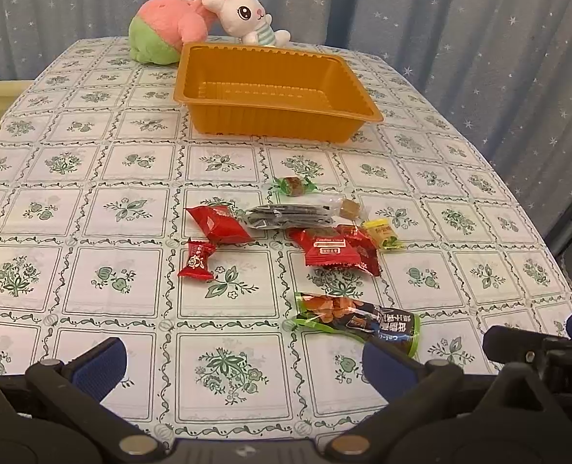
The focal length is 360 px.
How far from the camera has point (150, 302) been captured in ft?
0.939

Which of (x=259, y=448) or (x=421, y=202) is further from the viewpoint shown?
(x=421, y=202)

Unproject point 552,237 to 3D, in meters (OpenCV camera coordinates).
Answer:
(1.082, 0.001, 1.173)

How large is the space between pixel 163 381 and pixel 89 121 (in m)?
0.397

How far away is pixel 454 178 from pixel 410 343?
33.4 cm

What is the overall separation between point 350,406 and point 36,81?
2.366ft

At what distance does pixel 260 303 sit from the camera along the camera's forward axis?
1.010 feet

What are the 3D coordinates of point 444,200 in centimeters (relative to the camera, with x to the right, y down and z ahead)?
(22.1, -4.5, 47.0)

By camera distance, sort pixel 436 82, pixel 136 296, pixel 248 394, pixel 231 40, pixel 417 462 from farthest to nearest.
pixel 436 82 > pixel 231 40 > pixel 136 296 > pixel 248 394 > pixel 417 462

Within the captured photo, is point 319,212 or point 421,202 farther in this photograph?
point 421,202

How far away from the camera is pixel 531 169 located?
1.133 meters

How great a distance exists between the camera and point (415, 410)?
7.2 centimetres

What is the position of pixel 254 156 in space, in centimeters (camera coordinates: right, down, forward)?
(-3.9, -9.6, 45.4)

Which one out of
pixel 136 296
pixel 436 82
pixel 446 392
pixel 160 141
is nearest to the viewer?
pixel 446 392

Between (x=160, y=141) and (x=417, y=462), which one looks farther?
(x=160, y=141)

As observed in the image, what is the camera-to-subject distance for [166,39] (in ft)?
1.817

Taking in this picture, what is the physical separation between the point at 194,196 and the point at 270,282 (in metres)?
0.134

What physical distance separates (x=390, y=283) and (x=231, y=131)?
0.282 metres

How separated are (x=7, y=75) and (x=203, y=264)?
1348mm

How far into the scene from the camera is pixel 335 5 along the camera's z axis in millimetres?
839

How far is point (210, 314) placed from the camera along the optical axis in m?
0.291

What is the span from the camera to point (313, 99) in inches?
23.12

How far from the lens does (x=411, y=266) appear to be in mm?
371
